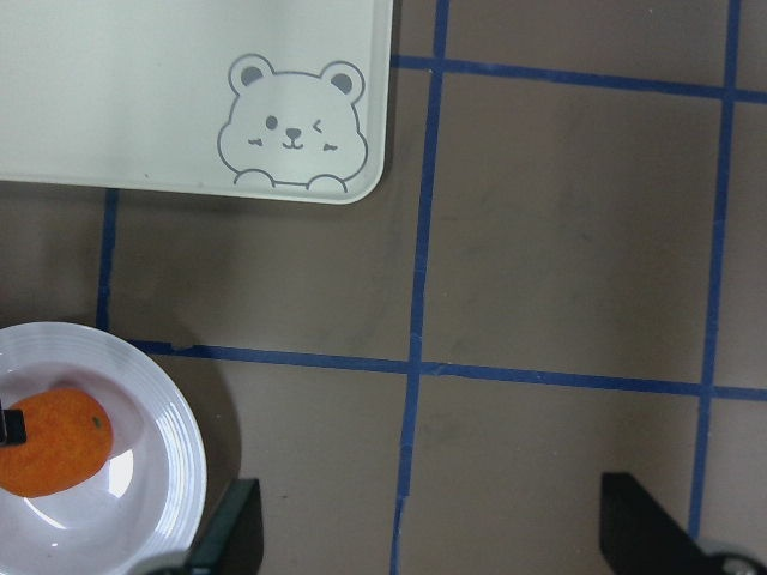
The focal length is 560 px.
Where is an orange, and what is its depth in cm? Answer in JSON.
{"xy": [67, 446], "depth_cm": 37.0}
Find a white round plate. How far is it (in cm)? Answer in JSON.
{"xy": [134, 514], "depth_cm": 42.5}
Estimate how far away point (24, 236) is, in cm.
43.0
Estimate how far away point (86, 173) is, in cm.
42.8
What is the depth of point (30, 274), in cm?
43.1
